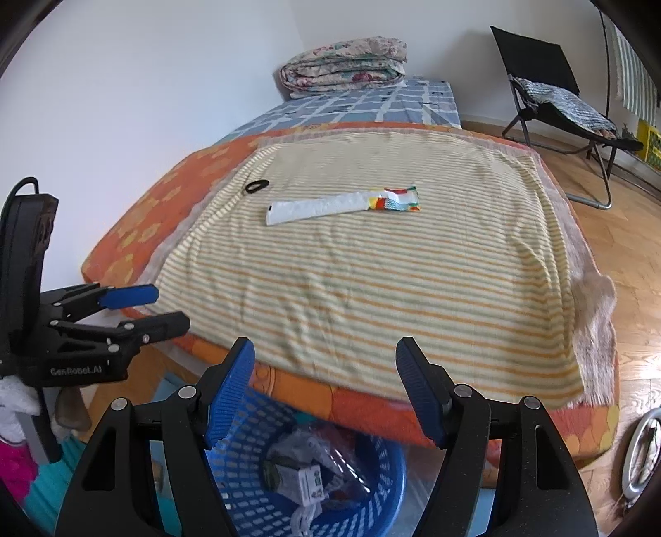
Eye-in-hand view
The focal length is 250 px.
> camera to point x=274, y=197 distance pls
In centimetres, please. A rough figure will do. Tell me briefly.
Roughly 37 centimeters from the viewpoint.
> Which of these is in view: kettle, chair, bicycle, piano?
Chair
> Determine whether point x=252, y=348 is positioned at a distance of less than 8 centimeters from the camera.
Nope.
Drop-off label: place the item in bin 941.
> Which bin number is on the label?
Bin 941
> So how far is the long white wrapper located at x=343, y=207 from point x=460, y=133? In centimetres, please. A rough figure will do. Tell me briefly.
Estimated: 42 centimeters.
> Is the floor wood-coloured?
Yes, the floor is a light wood colour.
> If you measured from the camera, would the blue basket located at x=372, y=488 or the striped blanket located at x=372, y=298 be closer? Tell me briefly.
Should be the striped blanket.
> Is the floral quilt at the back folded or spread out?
Folded
